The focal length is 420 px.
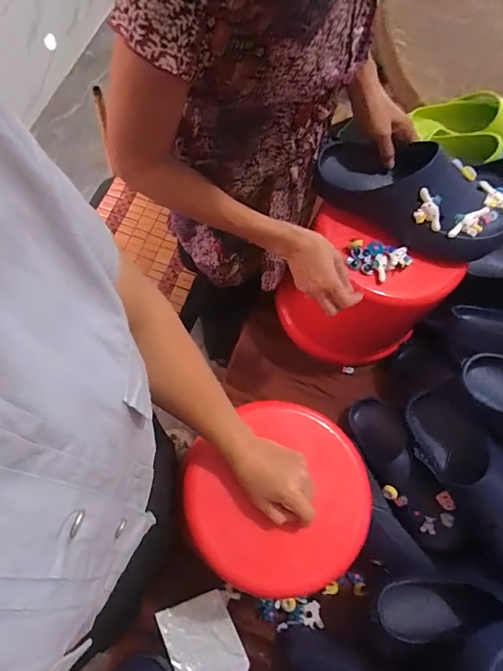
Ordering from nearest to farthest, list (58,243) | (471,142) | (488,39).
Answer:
1. (58,243)
2. (471,142)
3. (488,39)

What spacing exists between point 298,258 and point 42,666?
20.12 inches

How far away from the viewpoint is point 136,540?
1.090 feet

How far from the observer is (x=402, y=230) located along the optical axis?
68.0cm

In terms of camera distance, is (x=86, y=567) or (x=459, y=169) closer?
(x=86, y=567)

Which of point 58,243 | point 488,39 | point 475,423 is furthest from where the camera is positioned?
point 488,39

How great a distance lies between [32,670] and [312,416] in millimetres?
445

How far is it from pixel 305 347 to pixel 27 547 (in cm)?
72.9

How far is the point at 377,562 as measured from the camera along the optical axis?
69.5 cm

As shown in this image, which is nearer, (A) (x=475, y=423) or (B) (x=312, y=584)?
(B) (x=312, y=584)

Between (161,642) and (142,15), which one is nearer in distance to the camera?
(142,15)

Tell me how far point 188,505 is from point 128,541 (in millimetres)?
232

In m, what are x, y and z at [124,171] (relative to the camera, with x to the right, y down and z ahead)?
(-0.167, -0.209, 0.545)

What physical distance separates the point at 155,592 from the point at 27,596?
0.548 m

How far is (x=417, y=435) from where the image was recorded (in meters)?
0.687

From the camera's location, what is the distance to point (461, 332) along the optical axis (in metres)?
0.732

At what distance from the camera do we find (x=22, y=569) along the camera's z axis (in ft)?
0.644

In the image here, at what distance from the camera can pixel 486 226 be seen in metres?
0.655

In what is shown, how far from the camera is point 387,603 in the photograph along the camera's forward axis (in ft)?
1.951

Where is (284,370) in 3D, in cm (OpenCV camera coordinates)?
(6.3, 7.5, 87.8)

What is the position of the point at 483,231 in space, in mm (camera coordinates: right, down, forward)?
(329, -146, 654)

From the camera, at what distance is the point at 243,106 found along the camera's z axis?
0.485m

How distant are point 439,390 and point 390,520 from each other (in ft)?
0.726
